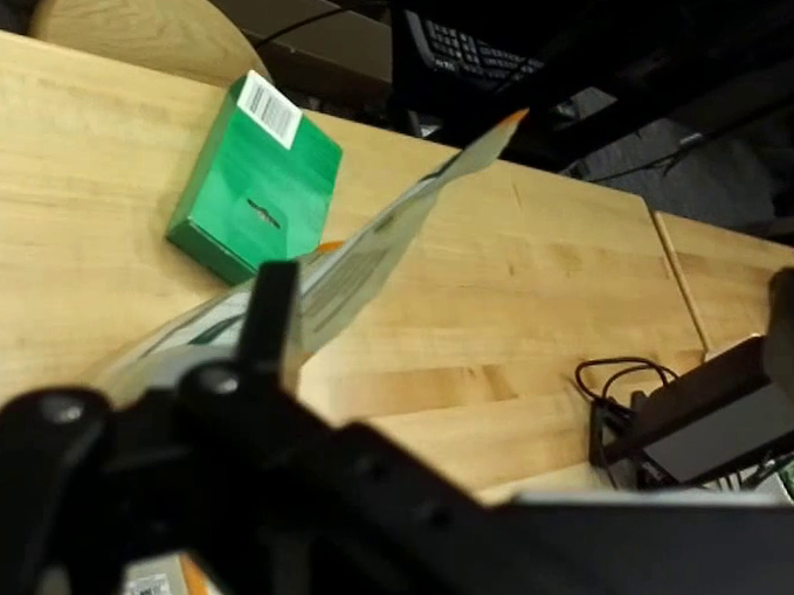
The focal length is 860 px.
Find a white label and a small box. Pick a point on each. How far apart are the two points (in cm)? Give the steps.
White label: at (263, 102), depth ≈ 51.0 cm
Small box: at (253, 205), depth ≈ 46.6 cm
Gap across the image ≈ 6.1 cm
Depth gap = 51.0 − 46.6 = 4.4 cm
Total distance = √(gap across the image² + depth gap²) = √(6.1² + 4.4²) = 7.5 cm
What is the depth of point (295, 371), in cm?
13.6
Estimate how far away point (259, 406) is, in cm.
10.8
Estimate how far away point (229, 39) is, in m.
1.050
